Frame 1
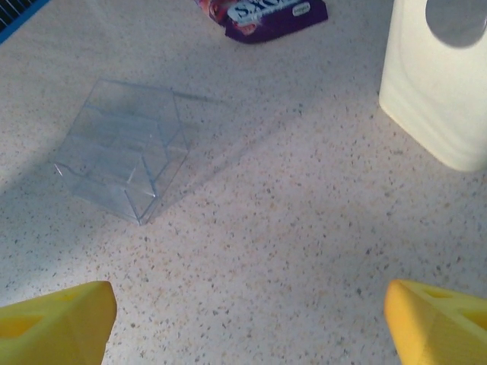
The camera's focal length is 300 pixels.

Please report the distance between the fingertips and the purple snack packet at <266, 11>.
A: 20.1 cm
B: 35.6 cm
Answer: B
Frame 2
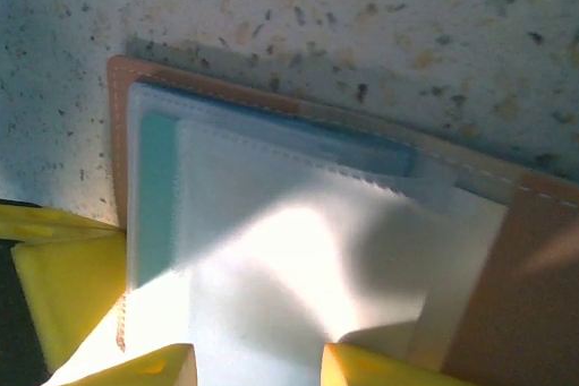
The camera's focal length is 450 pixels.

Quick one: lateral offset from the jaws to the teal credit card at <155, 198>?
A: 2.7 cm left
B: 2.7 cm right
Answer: A
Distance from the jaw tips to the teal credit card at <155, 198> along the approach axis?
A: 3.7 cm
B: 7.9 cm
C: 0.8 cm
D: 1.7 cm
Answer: A
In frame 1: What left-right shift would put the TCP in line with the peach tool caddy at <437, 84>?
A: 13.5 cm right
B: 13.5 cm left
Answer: A
